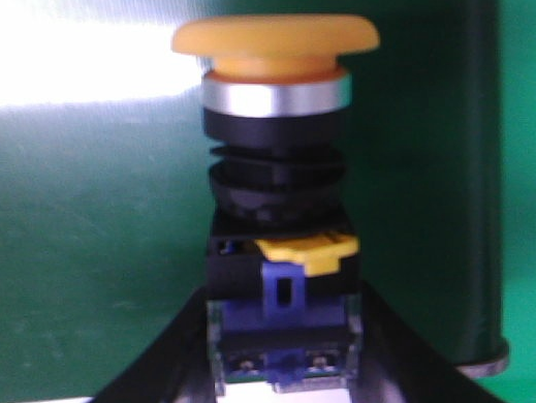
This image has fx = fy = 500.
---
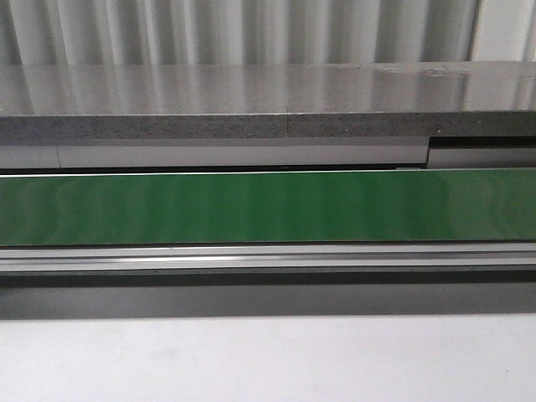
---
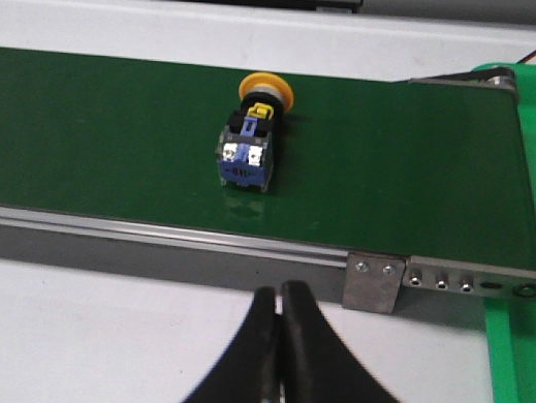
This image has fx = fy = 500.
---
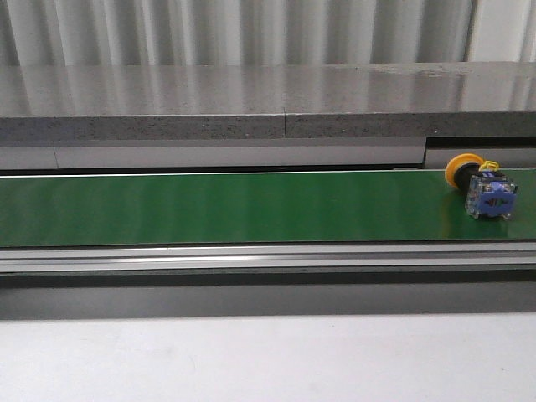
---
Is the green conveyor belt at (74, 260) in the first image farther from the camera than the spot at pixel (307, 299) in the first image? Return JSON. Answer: {"estimate": true}
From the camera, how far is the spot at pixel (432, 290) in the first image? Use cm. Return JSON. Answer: {"estimate_cm": 15.0}
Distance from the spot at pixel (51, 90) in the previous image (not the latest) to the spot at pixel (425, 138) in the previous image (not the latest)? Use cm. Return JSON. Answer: {"estimate_cm": 25.8}
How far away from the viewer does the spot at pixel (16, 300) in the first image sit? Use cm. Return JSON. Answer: {"estimate_cm": 14.6}
